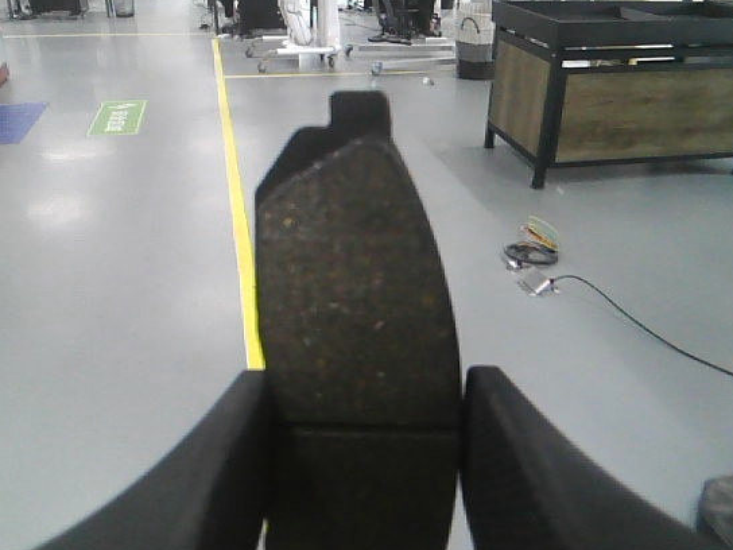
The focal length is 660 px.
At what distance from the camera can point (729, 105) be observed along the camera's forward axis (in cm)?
304.1

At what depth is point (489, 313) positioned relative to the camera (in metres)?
2.070

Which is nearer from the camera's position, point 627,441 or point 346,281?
point 346,281

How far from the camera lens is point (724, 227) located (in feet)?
8.825

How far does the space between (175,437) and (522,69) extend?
7.652 ft

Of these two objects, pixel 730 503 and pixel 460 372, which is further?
pixel 730 503

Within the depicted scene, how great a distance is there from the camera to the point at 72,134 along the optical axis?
11.868 ft

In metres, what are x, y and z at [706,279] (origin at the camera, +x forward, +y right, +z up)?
(2.299, 1.172, -0.015)

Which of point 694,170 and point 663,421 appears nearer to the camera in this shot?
point 663,421

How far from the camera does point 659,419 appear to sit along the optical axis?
165.2cm

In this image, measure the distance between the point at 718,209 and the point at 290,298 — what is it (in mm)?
3146

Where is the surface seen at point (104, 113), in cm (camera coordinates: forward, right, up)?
(398.6, -157.6, 97.0)

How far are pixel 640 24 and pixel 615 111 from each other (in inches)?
14.56

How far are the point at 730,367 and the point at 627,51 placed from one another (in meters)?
1.561

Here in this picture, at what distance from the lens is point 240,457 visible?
88mm

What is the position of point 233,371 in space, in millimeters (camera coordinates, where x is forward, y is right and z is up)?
(1775, -351, -255)

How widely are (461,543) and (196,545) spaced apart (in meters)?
1.355

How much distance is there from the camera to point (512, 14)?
309.4 centimetres

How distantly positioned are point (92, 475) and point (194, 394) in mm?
310

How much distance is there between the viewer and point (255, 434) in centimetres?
9.7

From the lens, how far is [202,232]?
2533 millimetres

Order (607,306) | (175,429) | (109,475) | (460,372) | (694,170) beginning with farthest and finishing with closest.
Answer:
1. (694,170)
2. (607,306)
3. (175,429)
4. (109,475)
5. (460,372)

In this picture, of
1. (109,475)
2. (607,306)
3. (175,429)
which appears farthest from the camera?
(607,306)
